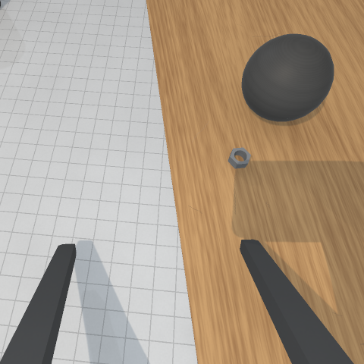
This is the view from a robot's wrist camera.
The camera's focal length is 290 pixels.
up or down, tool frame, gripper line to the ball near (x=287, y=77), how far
up: 2.6 inches
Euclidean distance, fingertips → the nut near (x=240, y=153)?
2.7 inches
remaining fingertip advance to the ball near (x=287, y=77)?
1.5 inches
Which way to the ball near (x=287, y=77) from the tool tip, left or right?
right
